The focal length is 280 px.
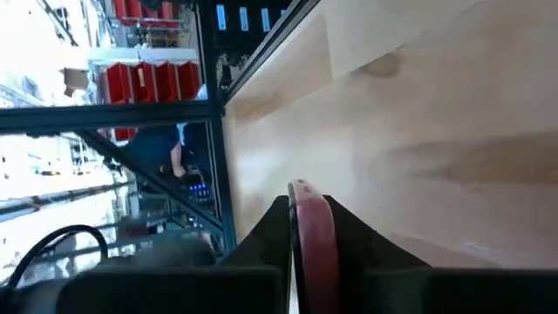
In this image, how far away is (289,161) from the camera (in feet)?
0.98

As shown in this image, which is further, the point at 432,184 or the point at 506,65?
the point at 432,184

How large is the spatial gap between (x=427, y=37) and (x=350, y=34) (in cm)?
6.2

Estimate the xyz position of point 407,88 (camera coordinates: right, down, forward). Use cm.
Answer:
(6.3, -3.5, 14.0)

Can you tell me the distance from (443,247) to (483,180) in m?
0.04

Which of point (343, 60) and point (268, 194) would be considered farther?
point (268, 194)

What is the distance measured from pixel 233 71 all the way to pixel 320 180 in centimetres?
39.5

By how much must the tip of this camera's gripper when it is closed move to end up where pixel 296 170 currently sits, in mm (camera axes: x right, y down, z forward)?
(6, -8, 173)

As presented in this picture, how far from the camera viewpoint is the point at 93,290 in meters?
0.04

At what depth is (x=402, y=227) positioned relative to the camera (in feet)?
0.49

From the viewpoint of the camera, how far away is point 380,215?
16.7cm

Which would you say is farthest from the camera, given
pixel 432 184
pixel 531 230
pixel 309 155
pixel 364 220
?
pixel 309 155

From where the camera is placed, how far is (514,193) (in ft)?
0.33

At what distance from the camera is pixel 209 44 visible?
21.68 inches

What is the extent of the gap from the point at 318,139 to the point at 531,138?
14.9 cm

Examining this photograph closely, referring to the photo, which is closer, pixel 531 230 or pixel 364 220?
pixel 531 230

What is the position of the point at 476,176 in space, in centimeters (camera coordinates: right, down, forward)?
(7.9, 0.7, 11.3)

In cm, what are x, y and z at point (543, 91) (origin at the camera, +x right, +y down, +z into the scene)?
(8.4, -2.2, 8.9)

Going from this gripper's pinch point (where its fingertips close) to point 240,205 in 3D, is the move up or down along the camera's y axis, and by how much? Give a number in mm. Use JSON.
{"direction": "down", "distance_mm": 75}

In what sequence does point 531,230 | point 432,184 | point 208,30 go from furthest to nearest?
point 208,30 → point 432,184 → point 531,230

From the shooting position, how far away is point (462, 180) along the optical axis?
11.8cm

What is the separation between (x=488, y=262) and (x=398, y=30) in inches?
4.44

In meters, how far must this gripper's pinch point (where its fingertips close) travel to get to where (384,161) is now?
0.07

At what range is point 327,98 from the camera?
0.21 metres

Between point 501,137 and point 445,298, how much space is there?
9.3cm

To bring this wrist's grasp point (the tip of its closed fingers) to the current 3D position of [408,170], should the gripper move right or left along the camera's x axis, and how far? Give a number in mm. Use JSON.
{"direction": "right", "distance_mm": 55}

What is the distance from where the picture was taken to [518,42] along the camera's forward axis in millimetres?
95
